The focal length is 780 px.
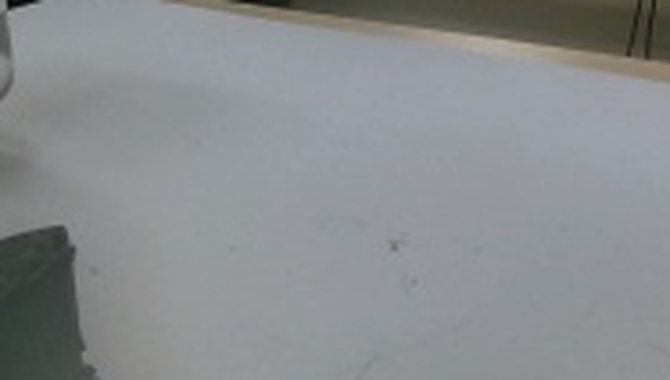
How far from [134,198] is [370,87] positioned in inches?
6.29

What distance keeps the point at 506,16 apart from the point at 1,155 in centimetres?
135.8

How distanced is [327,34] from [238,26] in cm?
6.8

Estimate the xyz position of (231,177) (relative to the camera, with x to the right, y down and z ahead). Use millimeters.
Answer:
(-44, -5, 338)

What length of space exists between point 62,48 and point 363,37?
0.666ft

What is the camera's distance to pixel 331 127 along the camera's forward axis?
1.260 ft

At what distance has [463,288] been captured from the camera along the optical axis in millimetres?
254

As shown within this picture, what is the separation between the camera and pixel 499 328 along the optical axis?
234 millimetres

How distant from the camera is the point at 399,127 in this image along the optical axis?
380 millimetres

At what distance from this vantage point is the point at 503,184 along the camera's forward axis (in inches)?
12.60

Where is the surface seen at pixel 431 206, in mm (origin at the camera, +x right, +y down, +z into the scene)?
(38, 6, 306)

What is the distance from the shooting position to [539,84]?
423 mm

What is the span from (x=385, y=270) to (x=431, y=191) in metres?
0.06

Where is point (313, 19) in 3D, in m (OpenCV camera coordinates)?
(-0.017, -0.142, 0.655)

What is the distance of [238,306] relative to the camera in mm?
252

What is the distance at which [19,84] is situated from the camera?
468 mm

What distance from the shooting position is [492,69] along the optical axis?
1.478 feet

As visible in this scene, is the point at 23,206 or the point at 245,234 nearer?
the point at 245,234

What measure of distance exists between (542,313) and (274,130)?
183 mm
